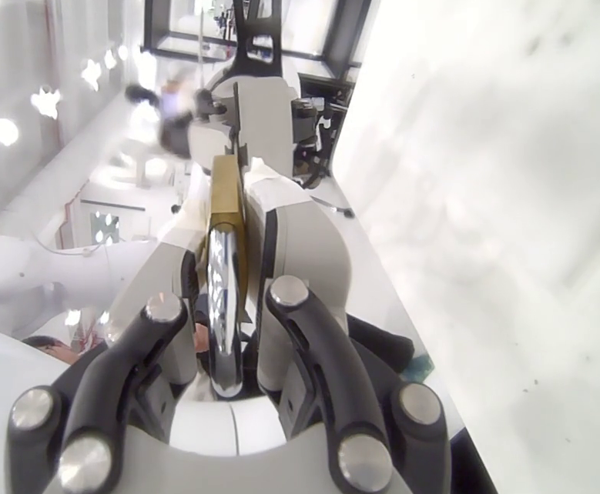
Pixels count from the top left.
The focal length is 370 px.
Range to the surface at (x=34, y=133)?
About 174.2 in

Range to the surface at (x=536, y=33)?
About 9.6 in

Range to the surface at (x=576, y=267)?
About 8.4 in

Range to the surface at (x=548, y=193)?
About 9.2 in

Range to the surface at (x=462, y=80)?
About 12.5 in

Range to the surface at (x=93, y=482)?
About 2.0 in

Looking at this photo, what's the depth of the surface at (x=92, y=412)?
About 2.5 in

